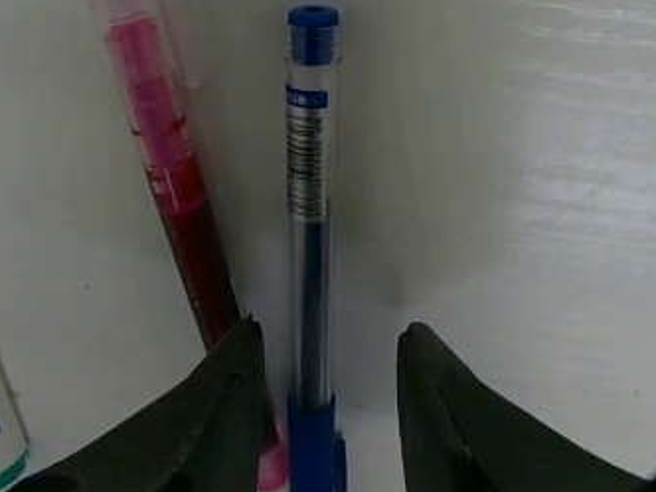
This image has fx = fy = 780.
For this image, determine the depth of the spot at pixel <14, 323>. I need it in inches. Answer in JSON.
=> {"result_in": 6.7}
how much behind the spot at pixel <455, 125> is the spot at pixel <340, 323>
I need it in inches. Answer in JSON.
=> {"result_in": 1.0}
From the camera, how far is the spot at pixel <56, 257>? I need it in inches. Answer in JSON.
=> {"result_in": 6.2}
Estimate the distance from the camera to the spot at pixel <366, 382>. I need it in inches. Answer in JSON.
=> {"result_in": 6.7}
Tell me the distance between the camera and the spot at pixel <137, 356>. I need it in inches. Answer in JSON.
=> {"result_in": 6.7}
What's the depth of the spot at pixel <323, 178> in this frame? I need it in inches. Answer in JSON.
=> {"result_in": 5.3}
